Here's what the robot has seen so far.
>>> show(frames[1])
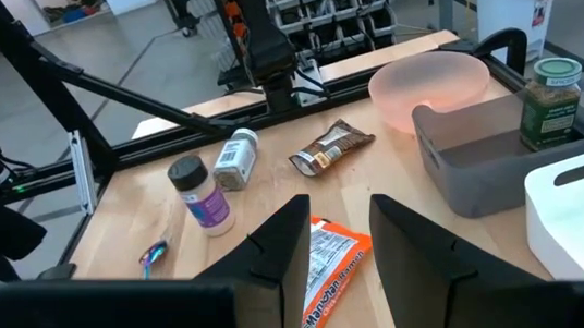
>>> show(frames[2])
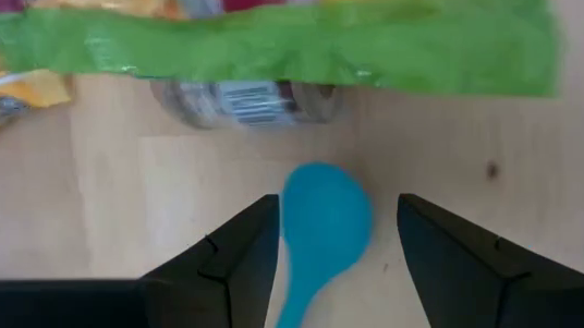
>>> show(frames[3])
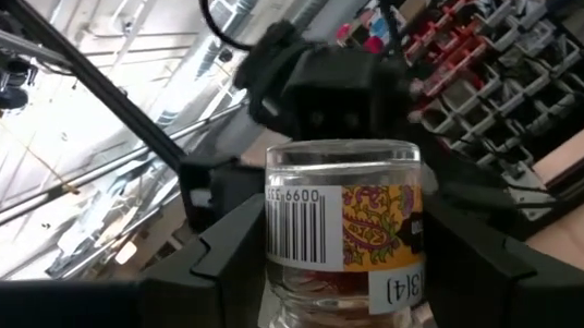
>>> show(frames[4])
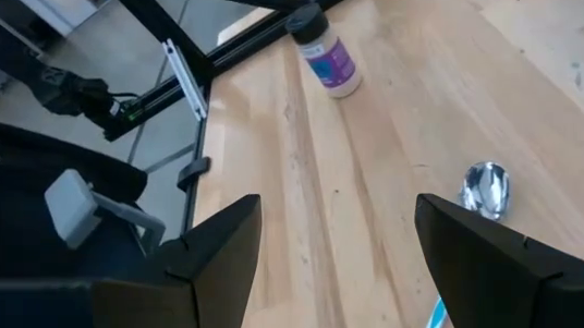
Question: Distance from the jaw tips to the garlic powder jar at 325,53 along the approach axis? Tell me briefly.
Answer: 31.4 cm.

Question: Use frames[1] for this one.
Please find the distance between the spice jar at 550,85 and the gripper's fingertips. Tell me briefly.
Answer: It measures 38.9 cm.

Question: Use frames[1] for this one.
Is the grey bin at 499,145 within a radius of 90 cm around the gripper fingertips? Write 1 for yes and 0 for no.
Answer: 1

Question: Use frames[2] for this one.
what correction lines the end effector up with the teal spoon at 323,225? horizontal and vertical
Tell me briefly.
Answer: Adjust 0.2 cm to the left and 2.2 cm down.

